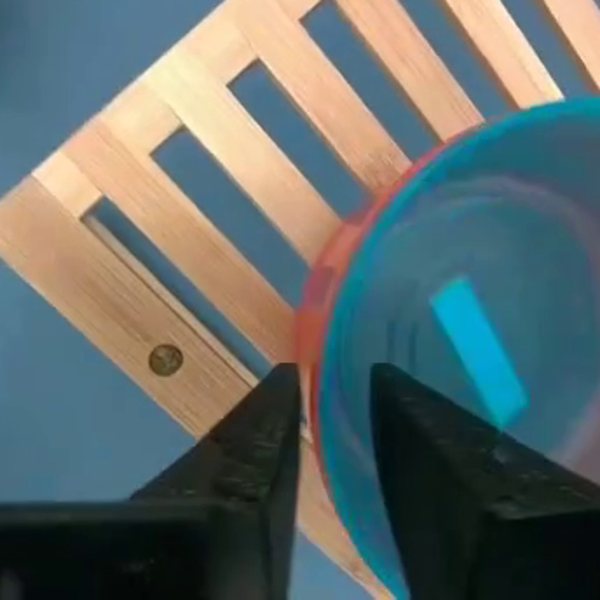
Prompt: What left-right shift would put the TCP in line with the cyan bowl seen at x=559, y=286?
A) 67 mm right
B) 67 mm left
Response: A

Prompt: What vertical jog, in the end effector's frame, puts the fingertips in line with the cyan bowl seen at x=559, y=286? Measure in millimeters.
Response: 3 mm up

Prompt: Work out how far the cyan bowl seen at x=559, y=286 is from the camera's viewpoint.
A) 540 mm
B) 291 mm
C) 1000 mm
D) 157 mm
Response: D

